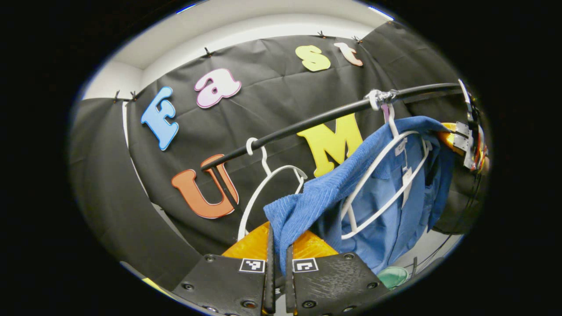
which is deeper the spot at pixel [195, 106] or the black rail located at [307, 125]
spot at pixel [195, 106]
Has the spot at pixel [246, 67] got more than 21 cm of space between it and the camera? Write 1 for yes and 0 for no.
1
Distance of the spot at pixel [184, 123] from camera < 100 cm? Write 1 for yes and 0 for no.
1
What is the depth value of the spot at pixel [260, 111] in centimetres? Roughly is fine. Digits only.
52
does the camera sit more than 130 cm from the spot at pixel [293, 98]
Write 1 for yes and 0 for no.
0
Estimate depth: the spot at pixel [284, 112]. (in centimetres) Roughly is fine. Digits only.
54
